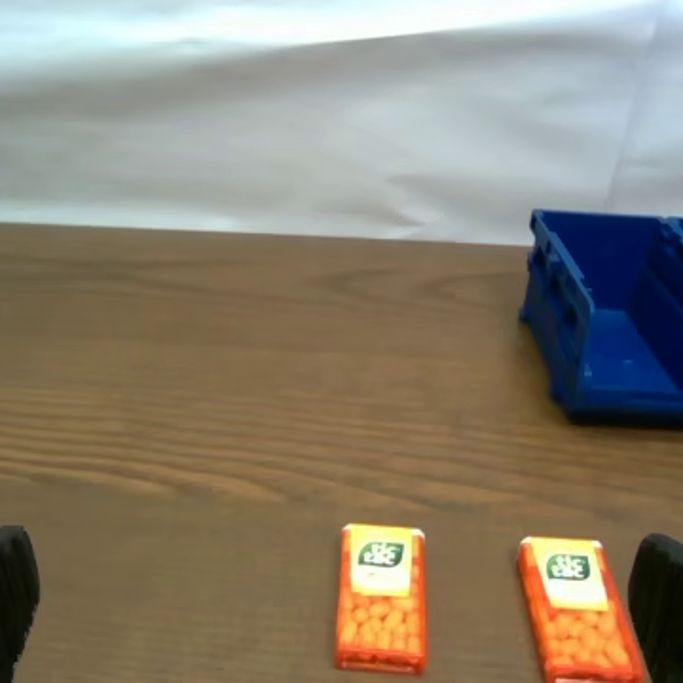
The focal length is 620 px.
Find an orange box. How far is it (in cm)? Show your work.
Pixel: (382, 585)
Edge pixels: (340, 598), (424, 598)
Size in the image = 424 - 340 = 84 px
Physical size ~ 3.6 cm
Distance = focal length * physical size / size in the image = 620 * 3.6 / 84 = 26.6 cm
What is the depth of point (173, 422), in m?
0.37
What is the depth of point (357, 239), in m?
0.59
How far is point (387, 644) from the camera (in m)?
0.25
